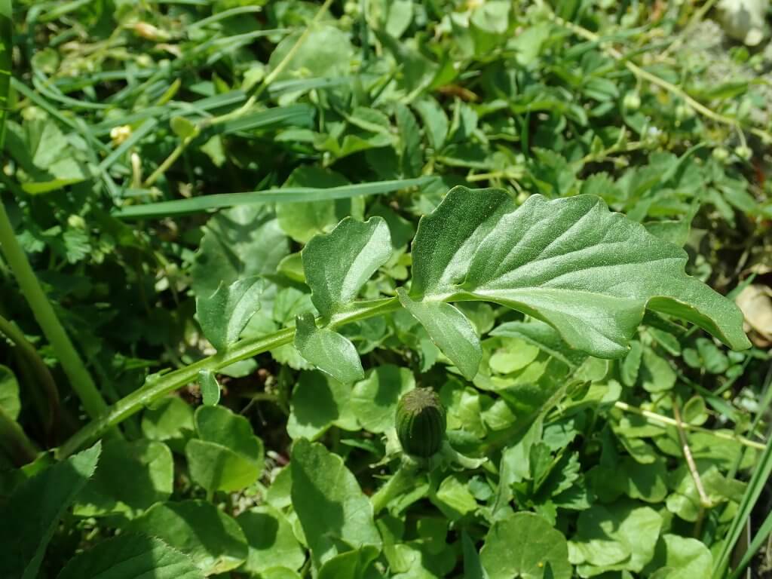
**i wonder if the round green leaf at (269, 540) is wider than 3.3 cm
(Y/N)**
N

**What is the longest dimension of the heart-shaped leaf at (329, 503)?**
2.5 cm

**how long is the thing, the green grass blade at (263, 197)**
7.5 cm

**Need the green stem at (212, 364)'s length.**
7.2 cm

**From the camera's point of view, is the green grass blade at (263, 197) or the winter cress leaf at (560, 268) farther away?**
The green grass blade

